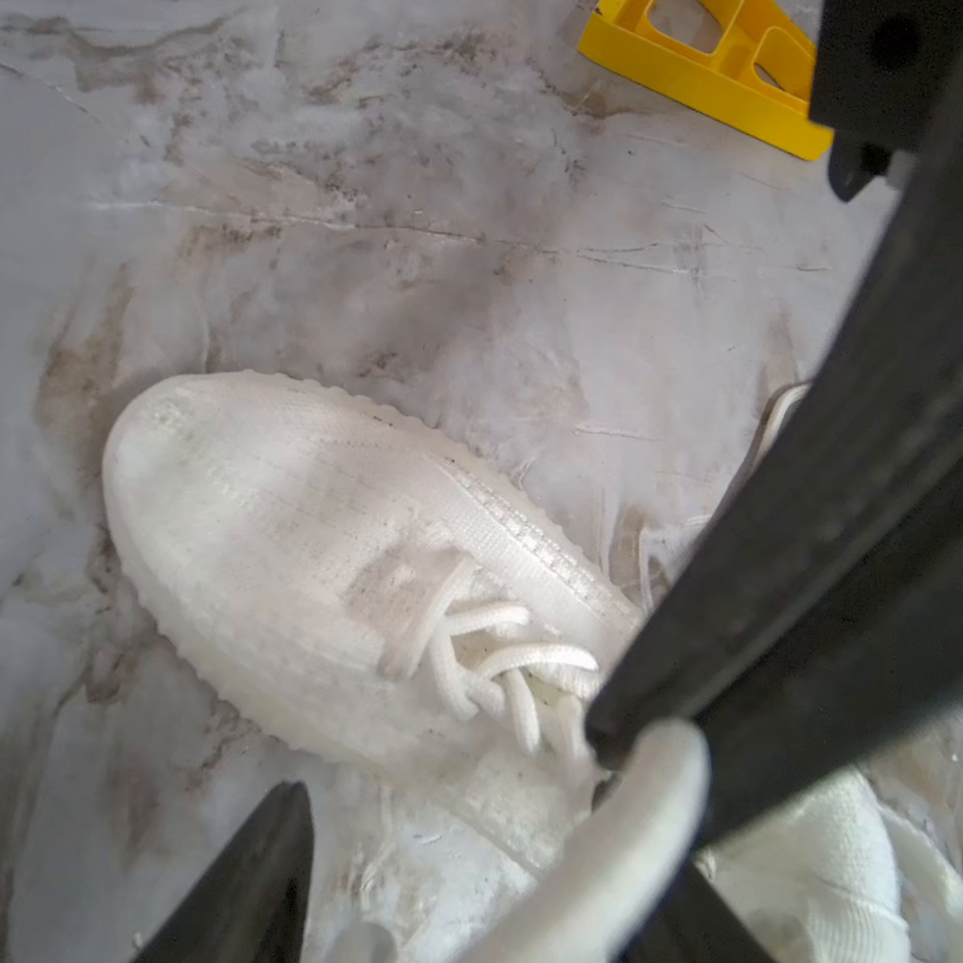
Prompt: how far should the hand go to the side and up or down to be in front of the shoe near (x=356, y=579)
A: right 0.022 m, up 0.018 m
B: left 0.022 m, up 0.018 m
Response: B

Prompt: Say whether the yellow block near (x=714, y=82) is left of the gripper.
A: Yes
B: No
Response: B

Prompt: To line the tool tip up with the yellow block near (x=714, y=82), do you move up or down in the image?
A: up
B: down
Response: A

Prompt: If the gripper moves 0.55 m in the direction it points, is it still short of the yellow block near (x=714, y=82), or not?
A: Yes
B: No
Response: B

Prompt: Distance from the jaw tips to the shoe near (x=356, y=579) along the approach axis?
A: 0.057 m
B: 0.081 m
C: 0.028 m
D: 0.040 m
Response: D

